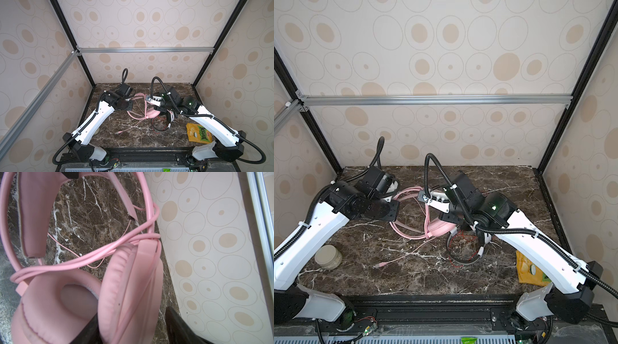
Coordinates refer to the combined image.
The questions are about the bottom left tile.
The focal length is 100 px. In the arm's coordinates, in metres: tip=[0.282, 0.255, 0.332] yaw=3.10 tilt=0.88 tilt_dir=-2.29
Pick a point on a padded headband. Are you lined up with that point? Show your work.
Padded headband: pixel (34, 216)
Spot straight below the gripper: (81, 286)
Offset right in the picture: about -0.093 m
Offset up in the picture: about 0.097 m
Picture right, in the arm's axes = (cos(yaw), sin(yaw)) = (cos(3.10), sin(3.10)) = (-0.999, 0.042)
Picture up, in the arm's axes = (-sin(yaw), cos(yaw)) = (-0.042, -0.999)
Move = offset right * picture right + offset up * picture up = -0.093 * (-0.999, 0.042) + 0.097 * (-0.042, -0.999) = (0.089, -0.101) m
Goal = tip + move = (0.282, 0.255) + (0.089, -0.101) = (0.371, 0.154) m
Length of the move = sqrt(0.089^2 + (-0.101)^2) = 0.135 m
Lined up (within 0.02 m)? 0.135 >= 0.02, so no
